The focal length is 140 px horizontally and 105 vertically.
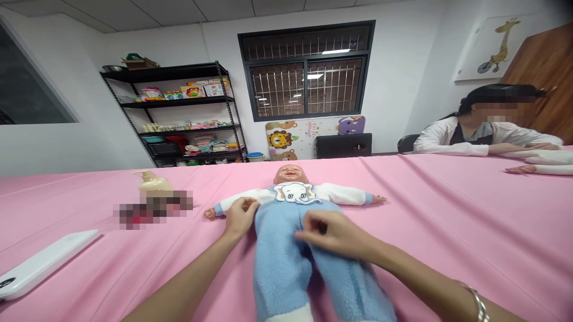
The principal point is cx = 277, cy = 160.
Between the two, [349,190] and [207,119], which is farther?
[207,119]

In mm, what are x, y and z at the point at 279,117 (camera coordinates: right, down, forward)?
(35, -906, 2255)

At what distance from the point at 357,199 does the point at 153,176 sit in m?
0.600

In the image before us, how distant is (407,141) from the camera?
1224 millimetres

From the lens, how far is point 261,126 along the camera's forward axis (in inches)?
86.87

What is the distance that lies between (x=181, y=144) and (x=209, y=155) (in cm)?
53.2

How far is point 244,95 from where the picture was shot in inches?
80.77

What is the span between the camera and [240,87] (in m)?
1.995

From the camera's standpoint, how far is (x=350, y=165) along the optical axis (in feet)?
2.309

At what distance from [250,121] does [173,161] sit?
1.780 metres

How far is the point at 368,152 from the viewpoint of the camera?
2.523 m

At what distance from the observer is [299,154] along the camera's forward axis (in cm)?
242.3

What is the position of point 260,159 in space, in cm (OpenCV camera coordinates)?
(-28.2, -3.3, 238.9)

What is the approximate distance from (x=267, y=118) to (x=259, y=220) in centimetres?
216.0

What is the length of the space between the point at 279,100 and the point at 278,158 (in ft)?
4.242

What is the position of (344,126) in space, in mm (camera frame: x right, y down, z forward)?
(1116, -760, 2374)

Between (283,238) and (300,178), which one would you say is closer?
(283,238)

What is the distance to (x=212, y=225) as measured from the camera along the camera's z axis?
1.243 ft

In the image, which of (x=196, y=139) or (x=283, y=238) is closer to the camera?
(x=283, y=238)

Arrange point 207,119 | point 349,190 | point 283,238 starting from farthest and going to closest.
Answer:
point 207,119
point 349,190
point 283,238

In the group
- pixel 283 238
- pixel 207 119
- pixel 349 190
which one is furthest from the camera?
pixel 207 119

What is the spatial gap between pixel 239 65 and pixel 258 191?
2341 mm

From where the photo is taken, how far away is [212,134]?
234.7cm
